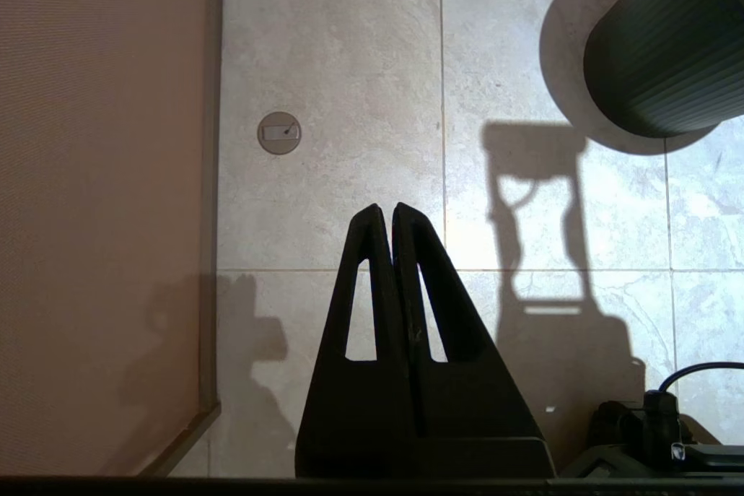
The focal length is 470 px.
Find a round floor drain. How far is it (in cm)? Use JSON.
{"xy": [279, 126], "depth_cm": 63.0}
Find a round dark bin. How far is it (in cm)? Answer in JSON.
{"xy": [696, 54], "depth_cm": 43.8}
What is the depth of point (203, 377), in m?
0.583
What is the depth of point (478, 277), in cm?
61.8
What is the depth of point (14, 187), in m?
0.277
